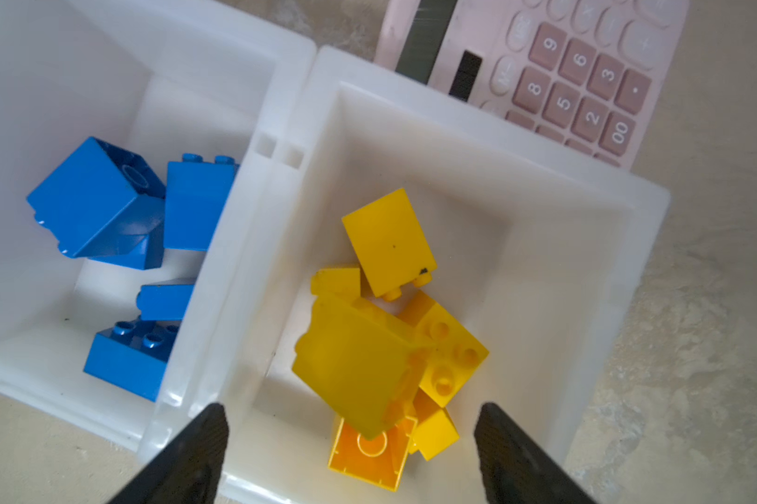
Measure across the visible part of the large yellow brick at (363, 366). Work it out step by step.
True size: about 4.4 cm
Opposite edges: (306, 333), (413, 396)
Apparent size = sqrt((413 - 306)^2 + (396 - 333)^2) = 124 px
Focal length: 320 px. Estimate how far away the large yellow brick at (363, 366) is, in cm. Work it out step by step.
Distance from the camera = focal length * true size / apparent size = 320 * 4.4 / 124 = 11.4 cm
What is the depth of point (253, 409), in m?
0.18
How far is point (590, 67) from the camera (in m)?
0.16
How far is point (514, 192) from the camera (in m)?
0.13
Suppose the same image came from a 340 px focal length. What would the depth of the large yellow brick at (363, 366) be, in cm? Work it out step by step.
Distance from the camera = focal length * true size / apparent size = 340 * 4.4 / 124 = 12.1 cm
